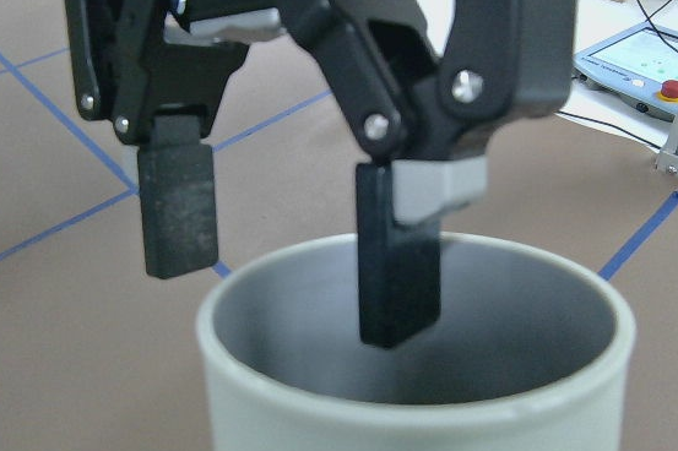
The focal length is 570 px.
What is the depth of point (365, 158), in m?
0.61
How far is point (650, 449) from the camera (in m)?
0.35
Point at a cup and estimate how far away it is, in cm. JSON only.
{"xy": [332, 416], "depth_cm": 9.9}
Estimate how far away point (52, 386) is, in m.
0.41
